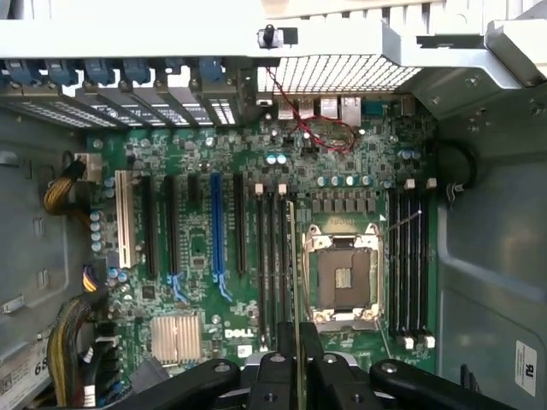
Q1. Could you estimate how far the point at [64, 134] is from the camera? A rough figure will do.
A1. It's 28 cm away.

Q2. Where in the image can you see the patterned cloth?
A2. I can't see the patterned cloth here.

